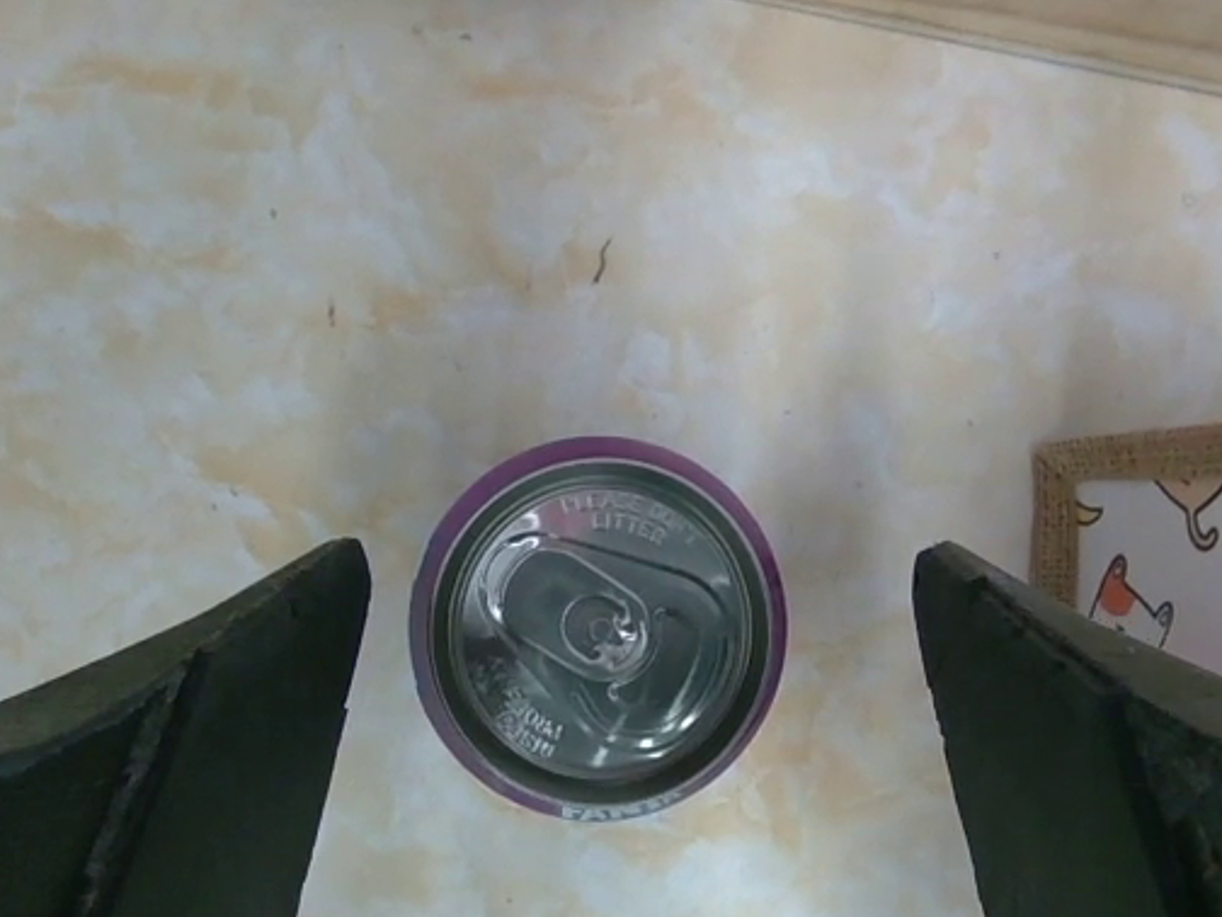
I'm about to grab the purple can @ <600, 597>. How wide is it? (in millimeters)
Roughly 60 mm
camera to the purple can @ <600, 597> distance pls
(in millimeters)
Roughly 148 mm
